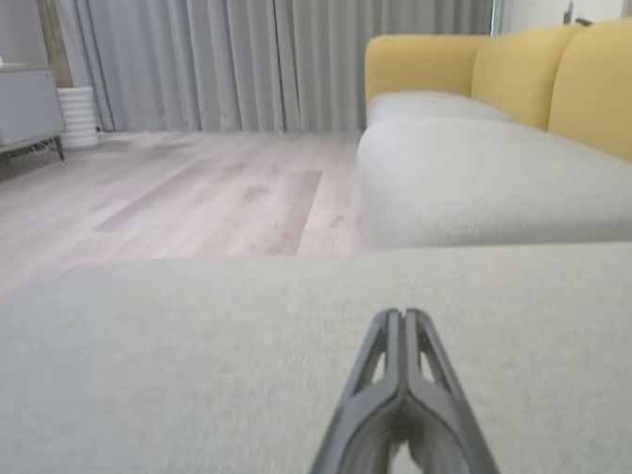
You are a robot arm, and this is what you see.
1. Of the two, the spot at pixel column 607, row 288 and the spot at pixel column 29, row 222, which one is farther back?
spot at pixel column 29, row 222
2. Looking at this photo, what's the depth of the spot at pixel column 358, row 89, in feet?
11.8
3. Which object has the greater depth, the spot at pixel column 154, row 400 or the spot at pixel column 28, row 259?
spot at pixel column 28, row 259
4. Of the spot at pixel column 453, row 128 and the spot at pixel column 8, row 27, which is a longer way from the camera?
spot at pixel column 8, row 27
5. Distance, the spot at pixel column 8, row 27 to the spot at pixel column 607, row 288, in feet?
11.3
6. Estimate how far the spot at pixel column 154, row 400 lies from the spot at pixel column 453, row 128 in the physical scene. (in feet)
3.7
